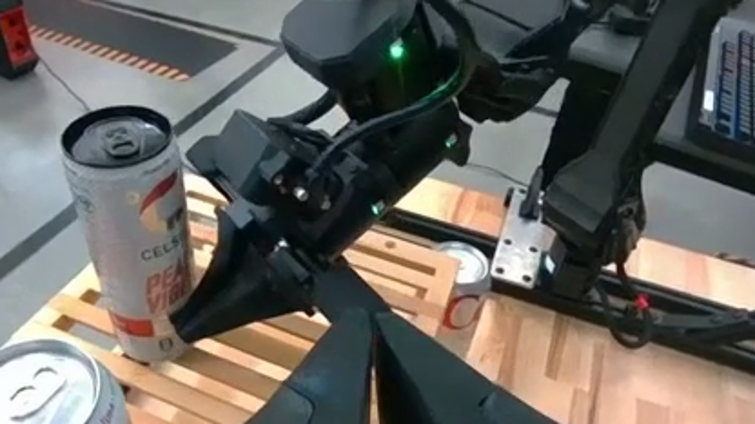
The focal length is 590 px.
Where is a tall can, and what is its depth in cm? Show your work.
Location: (122, 154)
Endpoints: (88, 245), (187, 221)
Apparent size = sqrt((187 - 88)**2 + (245 - 221)**2) = 102 px
Actual size ~ 5.4 cm
Depth = focal length * actual size / apparent size = 590 * 5.4 / 102 = 31.2 cm
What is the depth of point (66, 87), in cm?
271.5
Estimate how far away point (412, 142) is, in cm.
32.7
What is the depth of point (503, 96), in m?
0.33
